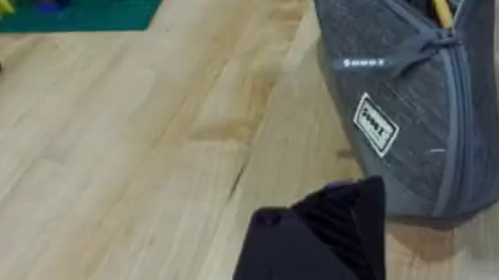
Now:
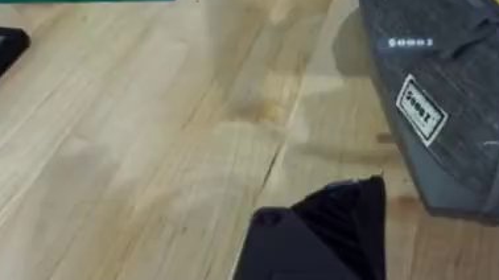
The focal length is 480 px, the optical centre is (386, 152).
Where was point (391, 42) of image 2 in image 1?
[346, 63]
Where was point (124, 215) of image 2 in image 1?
[92, 230]
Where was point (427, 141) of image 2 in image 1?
[381, 153]
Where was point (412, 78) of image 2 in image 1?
[367, 96]
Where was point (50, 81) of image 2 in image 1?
[21, 106]
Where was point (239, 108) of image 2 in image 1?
[207, 129]
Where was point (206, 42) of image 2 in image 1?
[175, 69]
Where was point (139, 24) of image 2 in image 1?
[110, 52]
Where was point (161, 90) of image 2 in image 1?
[131, 113]
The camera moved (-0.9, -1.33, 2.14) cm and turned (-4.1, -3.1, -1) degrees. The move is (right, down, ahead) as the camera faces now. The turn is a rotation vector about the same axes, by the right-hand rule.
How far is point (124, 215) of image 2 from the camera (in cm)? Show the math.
In image 1: (92, 230)
Lens distortion: small
Corrected for the turn = (92, 230) rotated by (4.1, 3.1, 1) degrees = (128, 189)
Disparity in y = 189 - 215 = -26 px
Pixels from centre = 189 - 152 = 37 px
Depth = (focal length · move down - pixels from centre · move ahead) / disparity = (480 · (-1.33) - 37 · 2.14) / (-26) = (-638.4 - 79.18) / (-26) = -717.58 / (-26) = 27.6 cm
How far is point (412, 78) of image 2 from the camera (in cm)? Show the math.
In image 1: (367, 96)
Lens distortion: small
Corrected for the turn = (367, 96) rotated by (4.1, 3.1, 1) degrees = (394, 61)
Disparity in x = 394 - 412 = -18 px
Pixels from centre = 394 - 386 = 8 px
Depth = (focal length · move right - pixels from centre · move ahead) / disparity = (480 · (-0.9) - 8 · 2.14) / (-18) = (-432 - 17.12) / (-18) = -449.12 / (-18) = 25.0 cm
